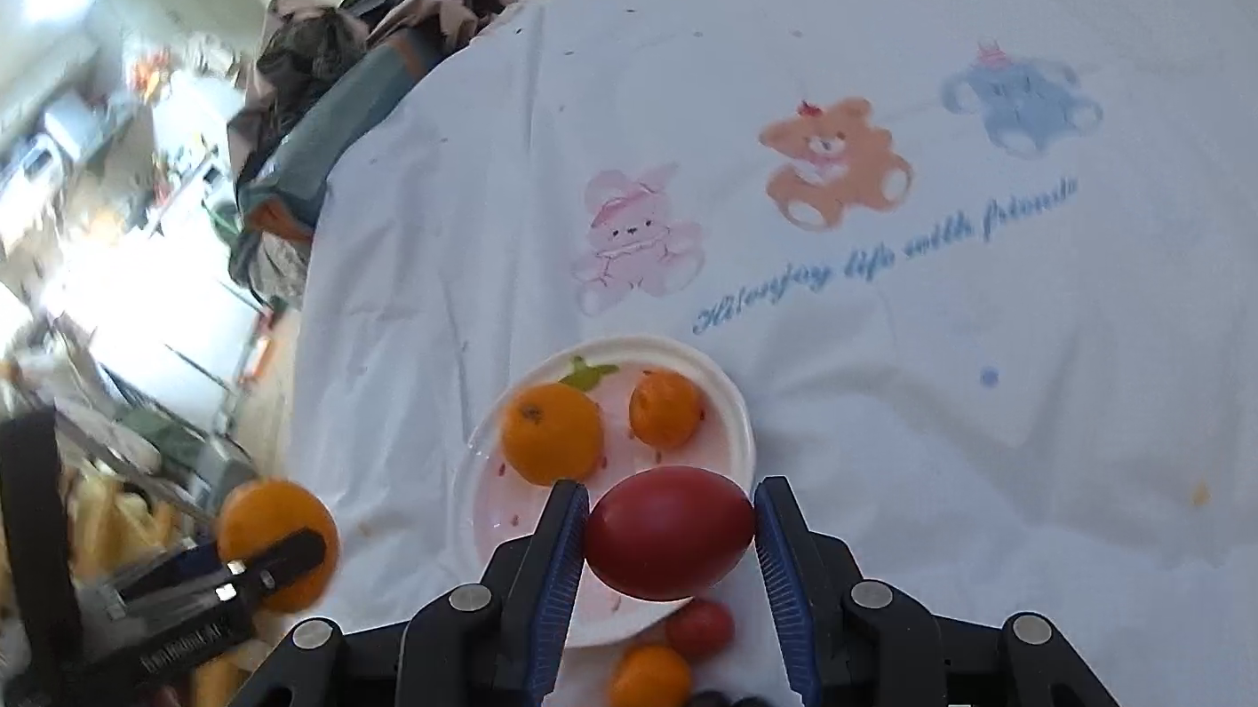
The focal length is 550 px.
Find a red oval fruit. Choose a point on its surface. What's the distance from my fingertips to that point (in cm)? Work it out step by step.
Where the fingertips would meet: at (676, 505), depth ≈ 12.9 cm
Red oval fruit: at (665, 532), depth ≈ 10.7 cm
Ahead = object depth - fingertip depth = 10.7 - 12.9 = -2.2 cm
Right of the fingertips ≈ -0.2 cm
Down from the fingertips ≈ 0.0 cm
Straight-line distance = √(ahead² + right² + down²) = √((-2.2)² + (-0.2)² + 0.0²) = 2.2 cm
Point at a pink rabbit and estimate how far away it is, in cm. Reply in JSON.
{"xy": [650, 251], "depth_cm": 41.4}
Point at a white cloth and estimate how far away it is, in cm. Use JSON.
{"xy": [1085, 360], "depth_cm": 22.1}
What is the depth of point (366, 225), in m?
0.526
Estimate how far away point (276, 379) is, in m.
1.844
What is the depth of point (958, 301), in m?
0.275
